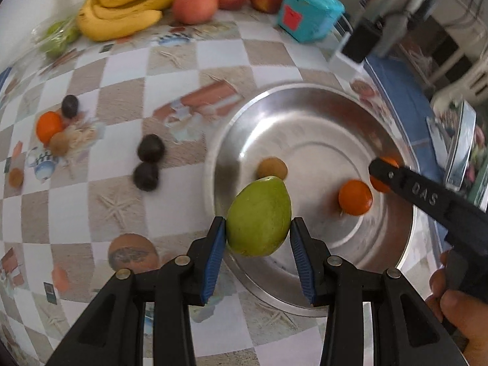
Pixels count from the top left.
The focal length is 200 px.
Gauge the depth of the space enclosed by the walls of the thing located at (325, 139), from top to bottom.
Approximately 1.3 inches.
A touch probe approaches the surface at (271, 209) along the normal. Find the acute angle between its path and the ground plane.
Approximately 80 deg.
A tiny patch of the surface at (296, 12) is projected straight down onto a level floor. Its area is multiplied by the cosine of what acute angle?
Approximately 86 deg.
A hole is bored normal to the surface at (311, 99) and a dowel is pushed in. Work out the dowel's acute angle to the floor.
Approximately 33 deg.
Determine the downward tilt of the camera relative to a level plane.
Approximately 73 deg.
